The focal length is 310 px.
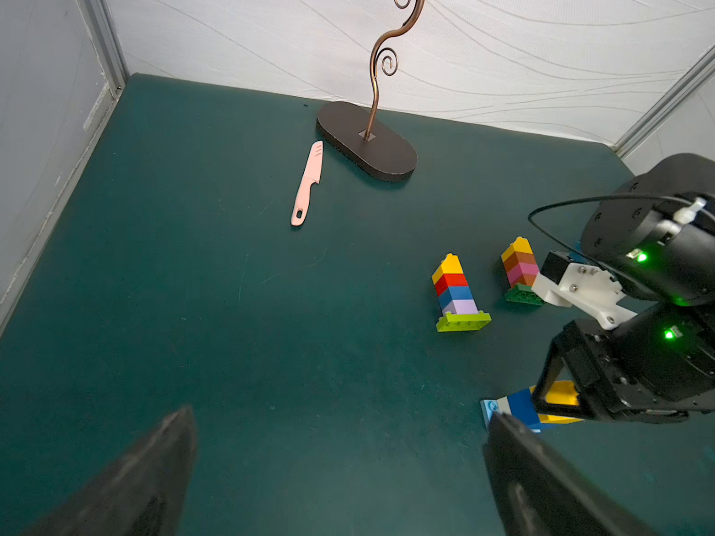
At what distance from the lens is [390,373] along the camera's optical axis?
37.0 centimetres

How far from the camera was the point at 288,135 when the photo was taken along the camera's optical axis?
0.553 metres

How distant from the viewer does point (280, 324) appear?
0.369m

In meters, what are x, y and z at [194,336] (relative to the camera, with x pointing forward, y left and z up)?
(0.339, 0.185, -0.072)

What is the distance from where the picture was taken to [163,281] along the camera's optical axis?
362 mm

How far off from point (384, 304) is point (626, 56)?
0.730 metres

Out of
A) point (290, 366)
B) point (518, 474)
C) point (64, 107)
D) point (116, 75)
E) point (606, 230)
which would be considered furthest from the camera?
point (116, 75)

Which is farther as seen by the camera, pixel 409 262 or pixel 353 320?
pixel 409 262

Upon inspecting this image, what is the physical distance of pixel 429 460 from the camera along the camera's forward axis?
331 mm

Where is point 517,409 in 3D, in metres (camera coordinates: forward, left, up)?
(0.341, -0.169, -0.141)

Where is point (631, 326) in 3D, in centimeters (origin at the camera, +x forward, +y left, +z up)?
(25.6, -21.5, -4.3)

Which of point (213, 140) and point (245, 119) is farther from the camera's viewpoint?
point (245, 119)

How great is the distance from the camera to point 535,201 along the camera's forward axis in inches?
24.15

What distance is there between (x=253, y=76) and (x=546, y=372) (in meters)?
0.654

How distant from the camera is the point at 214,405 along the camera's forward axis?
310 mm

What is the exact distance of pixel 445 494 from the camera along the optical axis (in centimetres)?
32.0

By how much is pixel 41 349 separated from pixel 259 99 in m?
0.506

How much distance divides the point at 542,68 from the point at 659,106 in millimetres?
339

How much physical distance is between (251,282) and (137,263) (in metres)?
0.139

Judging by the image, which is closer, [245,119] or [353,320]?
[353,320]

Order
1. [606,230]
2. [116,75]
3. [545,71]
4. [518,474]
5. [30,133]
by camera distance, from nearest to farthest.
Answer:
[518,474] → [606,230] → [30,133] → [116,75] → [545,71]

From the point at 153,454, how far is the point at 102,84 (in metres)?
0.708

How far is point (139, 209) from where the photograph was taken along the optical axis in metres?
0.403
